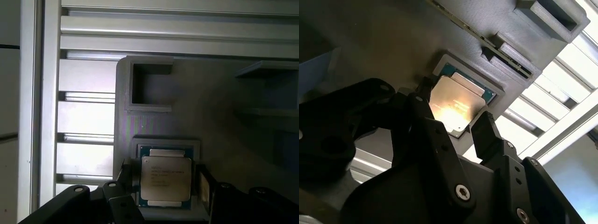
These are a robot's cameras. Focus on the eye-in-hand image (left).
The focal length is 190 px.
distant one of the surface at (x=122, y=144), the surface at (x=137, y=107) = surface at (x=122, y=144)
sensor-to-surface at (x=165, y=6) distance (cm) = 17.1
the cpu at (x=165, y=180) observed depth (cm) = 15.6
